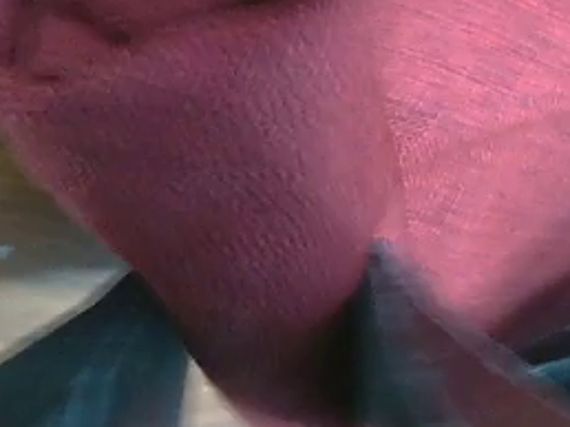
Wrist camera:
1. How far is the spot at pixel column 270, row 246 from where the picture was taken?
112 millimeters
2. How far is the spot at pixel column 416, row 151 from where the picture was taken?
151 millimeters
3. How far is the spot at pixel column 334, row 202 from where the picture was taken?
116 millimeters
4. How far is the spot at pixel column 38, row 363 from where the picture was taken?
91 millimeters
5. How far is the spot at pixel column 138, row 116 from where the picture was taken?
101 millimeters
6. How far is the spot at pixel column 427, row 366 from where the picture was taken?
90 millimeters
